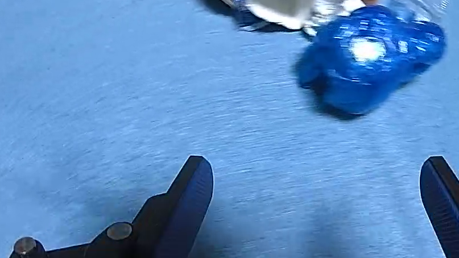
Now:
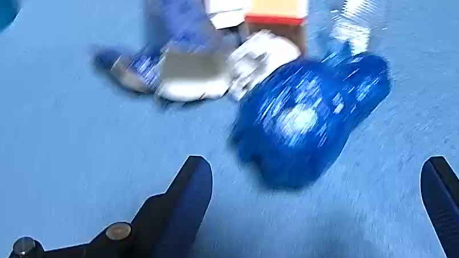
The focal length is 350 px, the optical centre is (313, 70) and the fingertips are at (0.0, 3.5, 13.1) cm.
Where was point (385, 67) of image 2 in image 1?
[444, 35]
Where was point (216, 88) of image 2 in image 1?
[292, 21]
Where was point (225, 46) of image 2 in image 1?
out of view
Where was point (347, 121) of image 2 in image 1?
[407, 63]
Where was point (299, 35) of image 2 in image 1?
[372, 0]
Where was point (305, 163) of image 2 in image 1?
[364, 86]
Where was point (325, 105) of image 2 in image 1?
[393, 43]
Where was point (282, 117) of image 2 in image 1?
[356, 40]
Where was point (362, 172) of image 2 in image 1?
[402, 122]
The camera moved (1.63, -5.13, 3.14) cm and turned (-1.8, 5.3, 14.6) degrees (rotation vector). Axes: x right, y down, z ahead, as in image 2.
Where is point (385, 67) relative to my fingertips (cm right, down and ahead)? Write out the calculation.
Same point in image 1: (444, 35)
Lens distortion: small
Without the rotation = (444, 35) rotated by (1.8, -5.3, -14.6) degrees = (395, -2)
Disparity in y = -2 − 67 = -69 px
Pixels from centre = -2 − 70 = -72 px
Depth = (focal length × move down − pixels from centre × move ahead) / disparity = (350 × (-5.13) − (-72) × 3.14) / (-69) = (-1795.5 − (-226.08)) / (-69) = -1569.42 / (-69) = 22.7 cm
Right of the camera = (x − centre x) × depth / focal length = (385 − 313) × 22.7 / 350 = 4.7 cm
Down from the camera = (y − centre y) × depth / focal length = (67 − 70) × 22.7 / 350 = -0.2 cm
From the fingertips = (right, down, depth) − fingertips = (4.7, -0.2, 22.7) − (0.0, 3.5, 13.1) = (4.7, -3.7, 9.6) cm
Would the fingertips close on that exact spot? no
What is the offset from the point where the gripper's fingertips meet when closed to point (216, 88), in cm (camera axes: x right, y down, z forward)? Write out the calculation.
Same point in image 1: (292, 21)
Lens distortion: small
Without the rotation = (292, 21) rotated by (1.8, -5.3, -14.6) degrees = (246, 20)
Disparity in y = 20 − 88 = -68 px
Pixels from centre = 20 − 70 = -50 px
Depth = (focal length × move down − pixels from centre × move ahead) / disparity = (350 × (-5.13) − (-50) × 3.14) / (-68) = (-1795.5 − (-157)) / (-68) = -1638.5 / (-68) = 24.1 cm
Right of the camera ≈ -6.9 cm
Down from the camera ≈ 1.3 cm
From the fingertips = (right, down, depth) − fingertips = (-6.9, 1.3, 24.1) − (0.0, 3.5, 13.1) = (-6.9, -2.2, 11.0) cm
Would the fingertips close on that exact spot? no
